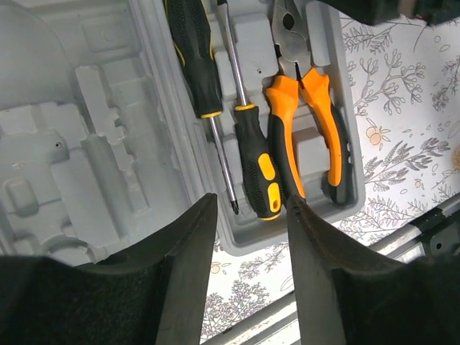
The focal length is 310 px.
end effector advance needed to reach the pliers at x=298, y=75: 0.11 m
